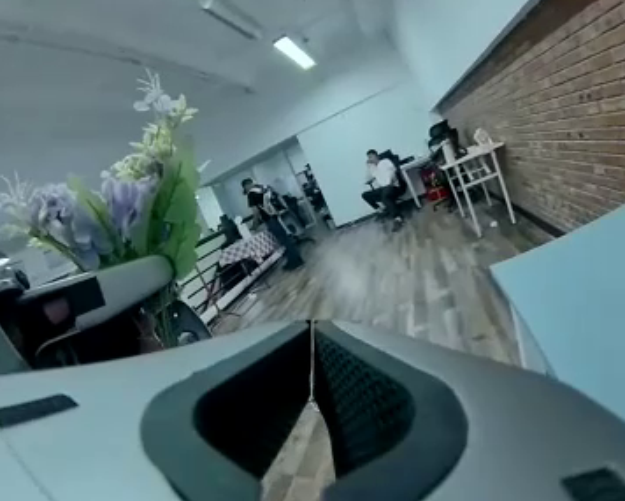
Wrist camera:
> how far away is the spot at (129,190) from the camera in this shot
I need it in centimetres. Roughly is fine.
17
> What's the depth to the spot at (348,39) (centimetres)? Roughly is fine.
353
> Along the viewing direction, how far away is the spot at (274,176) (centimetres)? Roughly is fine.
509
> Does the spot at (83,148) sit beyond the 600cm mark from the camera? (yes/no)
no
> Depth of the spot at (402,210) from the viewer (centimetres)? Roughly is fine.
431
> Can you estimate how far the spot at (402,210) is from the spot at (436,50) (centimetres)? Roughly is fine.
268
